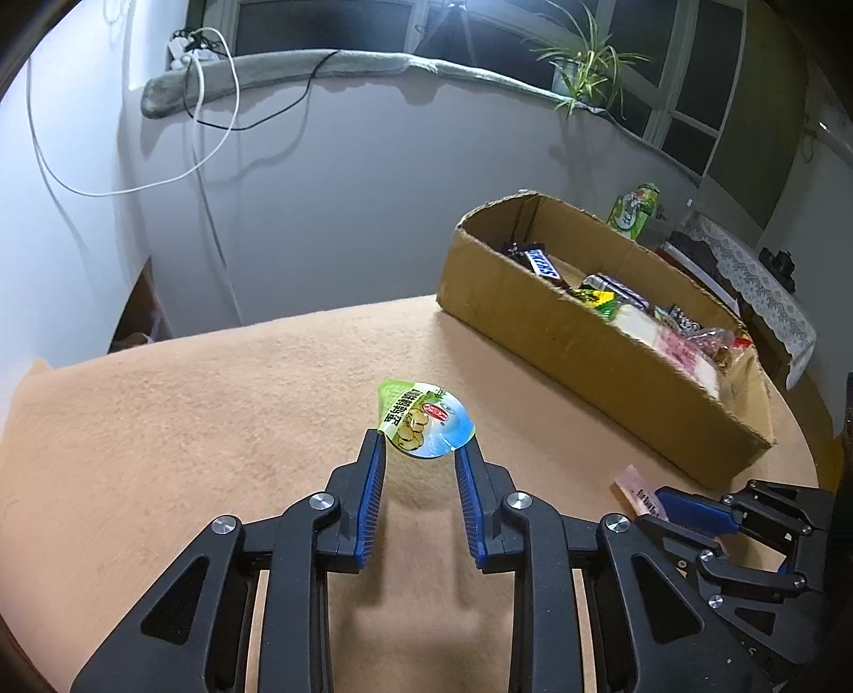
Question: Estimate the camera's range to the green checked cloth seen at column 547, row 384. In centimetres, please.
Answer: I can't see the green checked cloth here.

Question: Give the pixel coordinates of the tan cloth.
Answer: column 214, row 416

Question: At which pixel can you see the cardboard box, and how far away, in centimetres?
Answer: column 587, row 347, 16.0 centimetres

